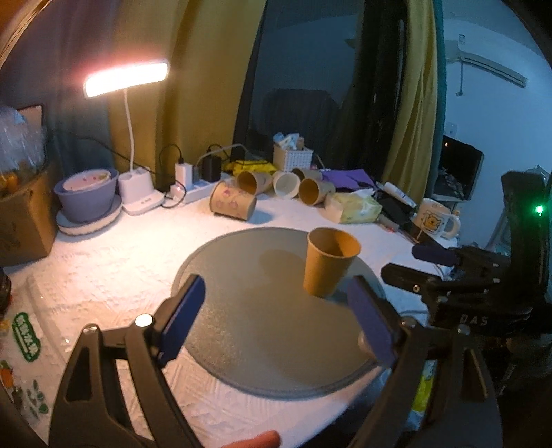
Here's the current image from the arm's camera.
I'd like the real length of the plain brown paper cup at pixel column 326, row 273, please. -> 9.3 centimetres
How far away does the small white basket sit from the point where this was shot? -> 60.7 centimetres
Work out which of the white cup at pixel column 432, row 218 and the plain brown paper cup at pixel column 326, row 273 is closer to the camera. -> the plain brown paper cup
